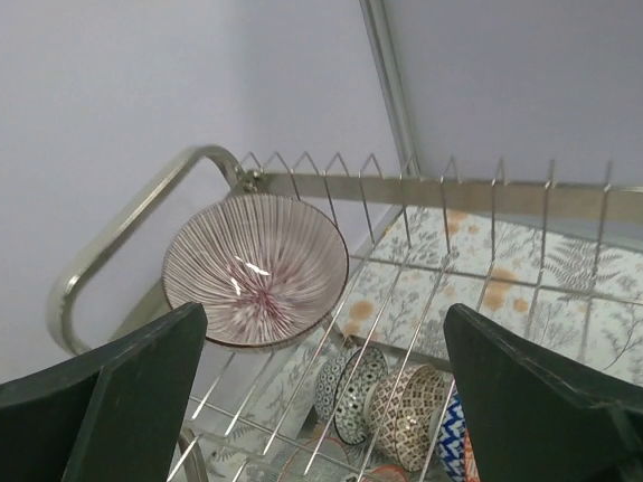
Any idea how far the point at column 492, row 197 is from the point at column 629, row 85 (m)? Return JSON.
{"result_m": 0.404}
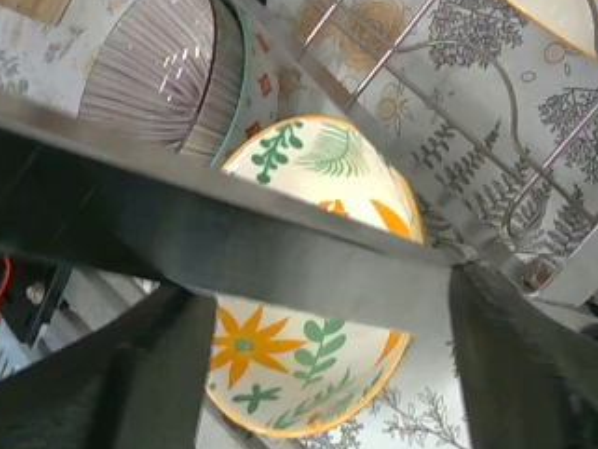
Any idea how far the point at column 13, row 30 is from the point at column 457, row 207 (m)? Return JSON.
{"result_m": 0.467}
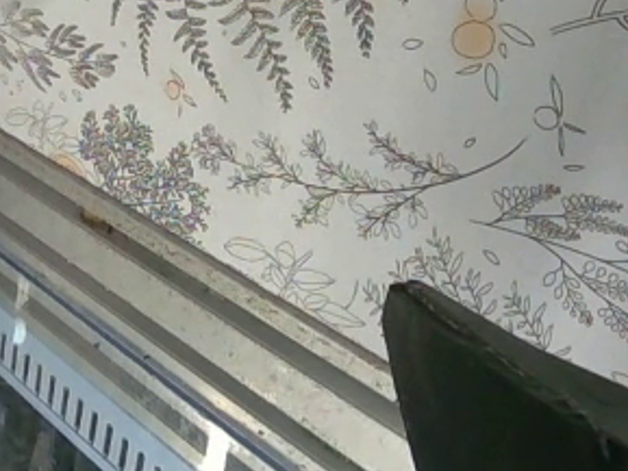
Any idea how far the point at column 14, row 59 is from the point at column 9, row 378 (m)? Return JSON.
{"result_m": 0.171}
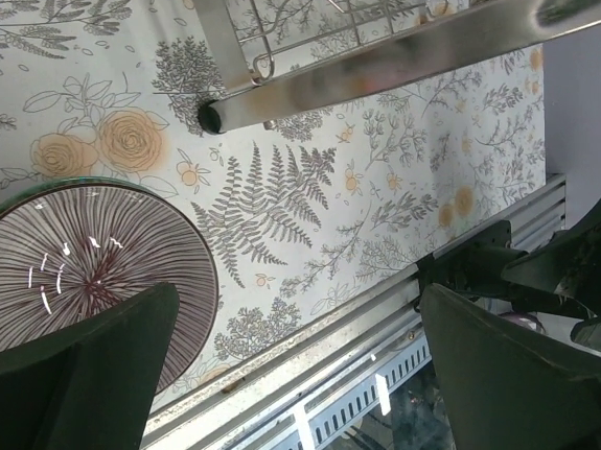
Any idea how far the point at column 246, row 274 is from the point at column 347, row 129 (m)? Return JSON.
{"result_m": 0.160}
